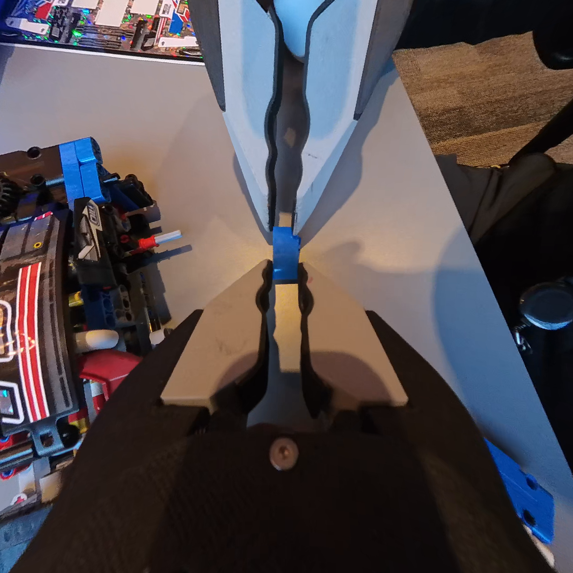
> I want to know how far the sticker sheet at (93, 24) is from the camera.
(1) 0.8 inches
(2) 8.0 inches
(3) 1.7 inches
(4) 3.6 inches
(2) 8.0 inches
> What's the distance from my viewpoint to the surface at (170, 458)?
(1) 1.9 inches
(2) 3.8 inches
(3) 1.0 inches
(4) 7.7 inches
(1) 1.9 inches
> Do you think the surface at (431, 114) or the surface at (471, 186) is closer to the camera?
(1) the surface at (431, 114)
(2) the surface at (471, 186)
(2) the surface at (471, 186)
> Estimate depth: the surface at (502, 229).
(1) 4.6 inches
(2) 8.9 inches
(2) 8.9 inches
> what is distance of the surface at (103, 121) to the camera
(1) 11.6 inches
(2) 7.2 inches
(2) 7.2 inches
